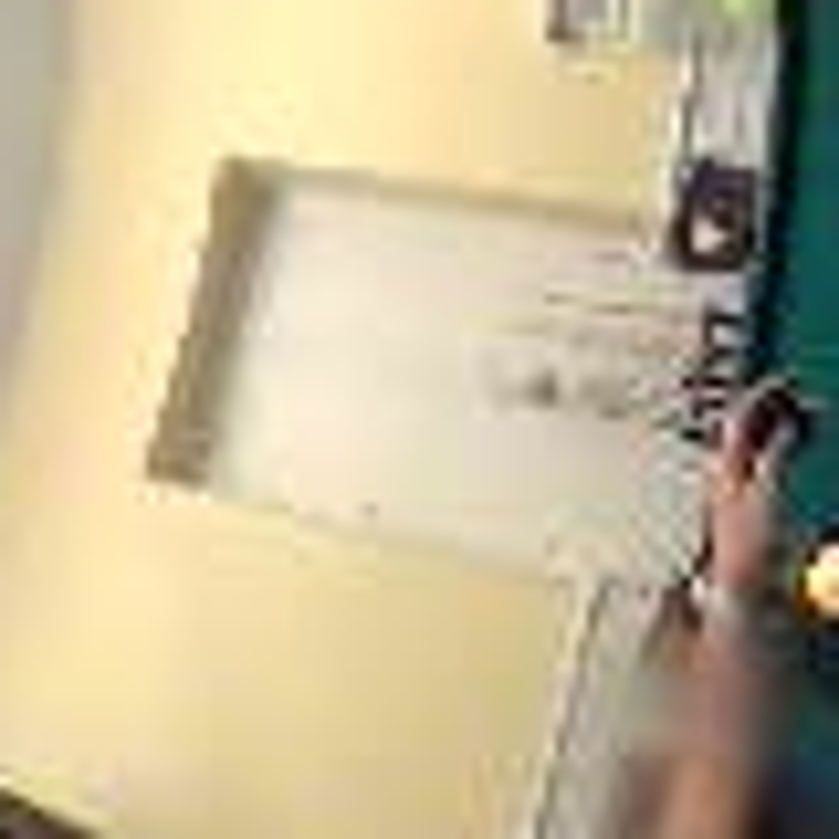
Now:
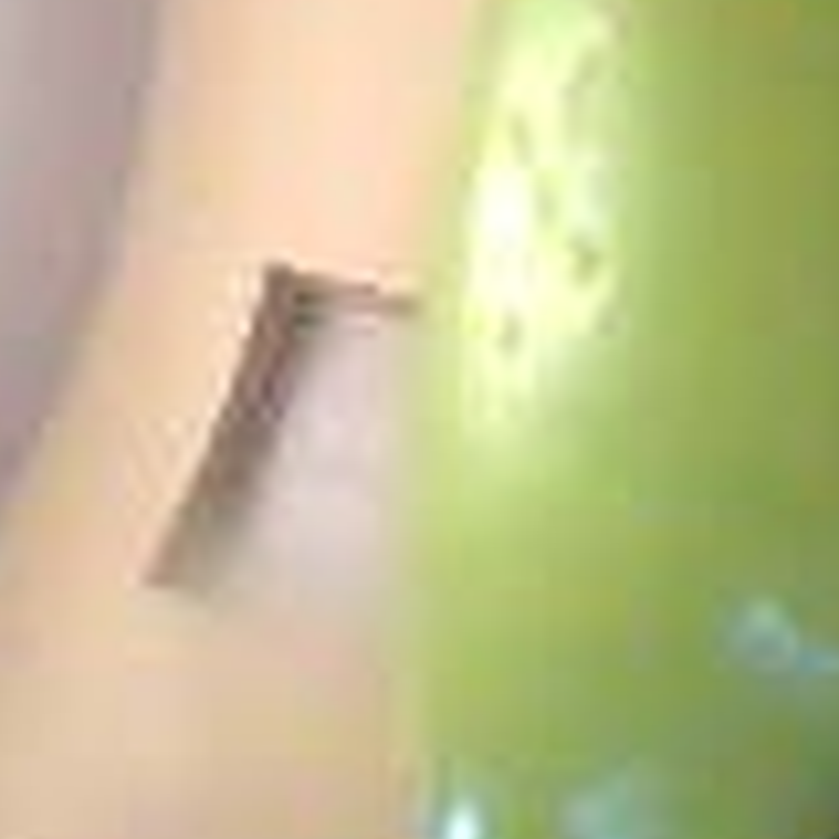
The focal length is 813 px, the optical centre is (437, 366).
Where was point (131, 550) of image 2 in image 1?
[121, 449]
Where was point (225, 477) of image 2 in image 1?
[203, 364]
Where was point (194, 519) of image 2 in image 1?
[178, 409]
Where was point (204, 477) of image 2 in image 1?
[183, 367]
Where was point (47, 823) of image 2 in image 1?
[80, 721]
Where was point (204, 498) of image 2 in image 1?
[185, 387]
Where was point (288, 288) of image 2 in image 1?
[243, 176]
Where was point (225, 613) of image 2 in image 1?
[222, 493]
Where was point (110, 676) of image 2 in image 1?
[119, 572]
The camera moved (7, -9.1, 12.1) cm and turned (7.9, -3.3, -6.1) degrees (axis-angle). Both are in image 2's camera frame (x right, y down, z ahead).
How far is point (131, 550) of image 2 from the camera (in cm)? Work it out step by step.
Same point in image 1: (121, 449)
Lens distortion: too large to triangulate
Depth ≈ 331.6 cm
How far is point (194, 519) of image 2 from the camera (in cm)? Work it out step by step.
Same point in image 1: (178, 409)
Lens distortion: too large to triangulate
Depth ≈ 338.5 cm
